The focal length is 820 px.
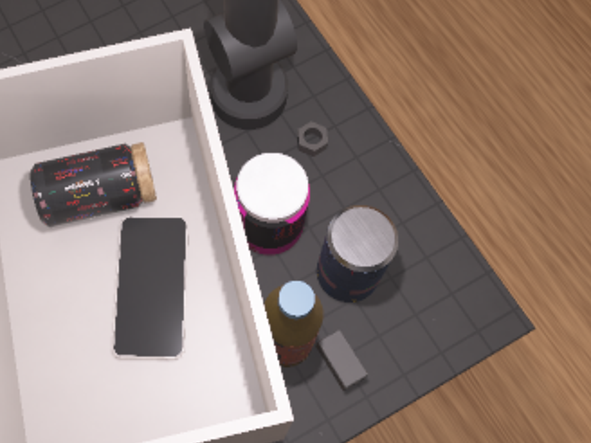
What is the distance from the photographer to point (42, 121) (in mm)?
854

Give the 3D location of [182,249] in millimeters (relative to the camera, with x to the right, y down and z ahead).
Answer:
(-122, 30, 877)

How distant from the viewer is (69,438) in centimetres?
81.2

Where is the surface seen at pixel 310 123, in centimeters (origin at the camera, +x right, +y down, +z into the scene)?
(1.6, -11.1, 93.1)

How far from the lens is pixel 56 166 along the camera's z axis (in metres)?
0.84

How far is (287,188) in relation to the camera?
79.8 centimetres

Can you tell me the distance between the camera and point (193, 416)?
0.83 metres

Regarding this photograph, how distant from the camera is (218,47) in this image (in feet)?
2.68

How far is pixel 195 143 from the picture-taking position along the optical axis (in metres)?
0.93

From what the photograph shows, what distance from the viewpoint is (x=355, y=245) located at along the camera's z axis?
0.77 meters

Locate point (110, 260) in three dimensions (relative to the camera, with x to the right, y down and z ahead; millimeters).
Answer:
(-200, 42, 876)

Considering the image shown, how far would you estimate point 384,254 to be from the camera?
773 mm
